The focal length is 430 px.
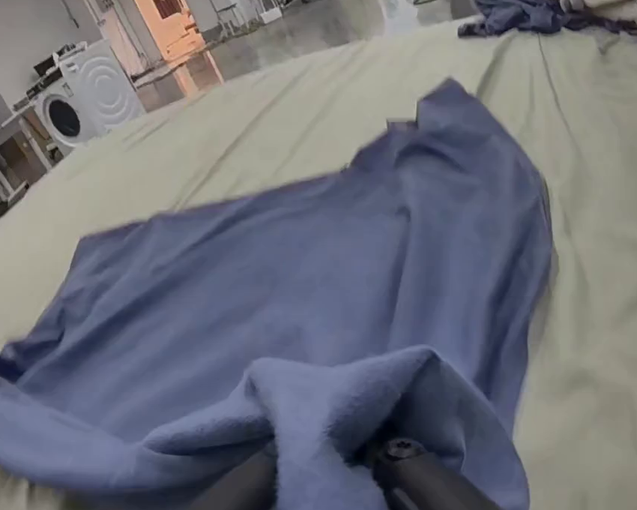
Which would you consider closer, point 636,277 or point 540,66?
point 636,277

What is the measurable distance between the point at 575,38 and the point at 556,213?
46.0 cm

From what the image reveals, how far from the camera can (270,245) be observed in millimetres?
411

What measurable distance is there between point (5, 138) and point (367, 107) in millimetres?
4008

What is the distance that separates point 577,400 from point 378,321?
5.59 inches

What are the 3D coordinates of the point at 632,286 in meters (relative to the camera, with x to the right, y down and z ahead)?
(0.209, 0.022, 0.233)

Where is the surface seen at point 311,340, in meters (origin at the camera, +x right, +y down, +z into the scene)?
(-0.005, 0.061, 0.304)

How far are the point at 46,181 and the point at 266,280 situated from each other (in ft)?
4.201

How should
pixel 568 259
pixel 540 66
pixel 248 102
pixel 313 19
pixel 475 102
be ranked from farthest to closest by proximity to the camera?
pixel 313 19 → pixel 248 102 → pixel 540 66 → pixel 475 102 → pixel 568 259

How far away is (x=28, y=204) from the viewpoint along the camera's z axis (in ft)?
3.711

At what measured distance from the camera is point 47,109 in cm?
280.3

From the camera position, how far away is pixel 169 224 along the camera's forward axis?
537 mm

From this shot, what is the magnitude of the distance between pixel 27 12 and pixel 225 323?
27.567ft

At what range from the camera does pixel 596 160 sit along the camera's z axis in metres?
0.333

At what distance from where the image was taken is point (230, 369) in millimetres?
311

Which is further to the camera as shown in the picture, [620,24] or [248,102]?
[248,102]

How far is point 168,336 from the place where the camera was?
0.366 m

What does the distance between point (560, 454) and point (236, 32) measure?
714.4cm

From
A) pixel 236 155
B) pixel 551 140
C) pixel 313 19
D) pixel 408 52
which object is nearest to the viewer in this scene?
pixel 551 140

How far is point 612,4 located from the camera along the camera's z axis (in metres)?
0.529

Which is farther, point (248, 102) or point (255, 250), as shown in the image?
point (248, 102)

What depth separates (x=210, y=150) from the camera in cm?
72.6

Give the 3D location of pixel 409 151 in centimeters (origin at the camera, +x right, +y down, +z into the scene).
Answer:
(9.4, -10.7, 42.7)
